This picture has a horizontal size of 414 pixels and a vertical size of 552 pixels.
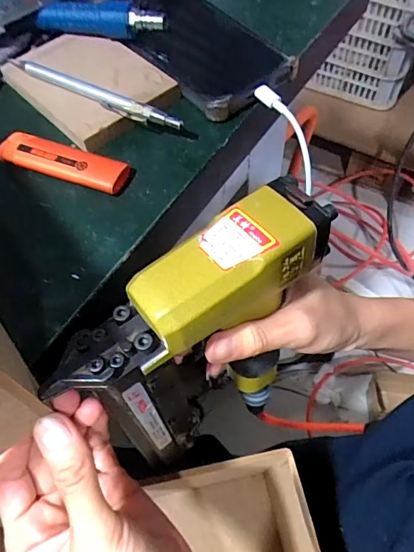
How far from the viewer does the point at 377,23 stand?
1.037 m

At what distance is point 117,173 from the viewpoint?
270 mm

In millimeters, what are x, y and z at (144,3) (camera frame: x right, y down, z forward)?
(-52, -228, 379)

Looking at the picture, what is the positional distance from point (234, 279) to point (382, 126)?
3.751 feet

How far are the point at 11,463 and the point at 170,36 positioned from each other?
0.289 m

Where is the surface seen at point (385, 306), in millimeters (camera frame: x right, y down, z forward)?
(123, 21, 307)

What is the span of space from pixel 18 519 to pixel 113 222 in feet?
0.523

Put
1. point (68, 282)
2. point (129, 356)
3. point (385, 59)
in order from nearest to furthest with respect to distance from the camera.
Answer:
1. point (129, 356)
2. point (68, 282)
3. point (385, 59)

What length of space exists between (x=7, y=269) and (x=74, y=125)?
0.107 m

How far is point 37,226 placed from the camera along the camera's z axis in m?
0.268

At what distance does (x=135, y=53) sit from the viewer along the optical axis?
1.059ft

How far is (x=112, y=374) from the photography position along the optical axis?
0.627 ft

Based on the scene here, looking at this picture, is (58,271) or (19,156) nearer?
(58,271)

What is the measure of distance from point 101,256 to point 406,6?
1.064 metres

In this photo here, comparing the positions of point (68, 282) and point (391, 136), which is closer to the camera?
point (68, 282)

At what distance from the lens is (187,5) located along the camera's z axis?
36.8cm

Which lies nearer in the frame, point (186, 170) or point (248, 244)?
point (248, 244)

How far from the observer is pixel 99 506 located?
0.656 ft

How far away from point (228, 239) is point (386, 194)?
1.146 m

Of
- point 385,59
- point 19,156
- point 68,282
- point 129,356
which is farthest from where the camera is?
point 385,59

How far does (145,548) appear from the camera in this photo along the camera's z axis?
7.94 inches

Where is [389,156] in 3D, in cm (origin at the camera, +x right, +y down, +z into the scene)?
(45.7, -30.0, 112.5)

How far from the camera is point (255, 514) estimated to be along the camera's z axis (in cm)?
39.8
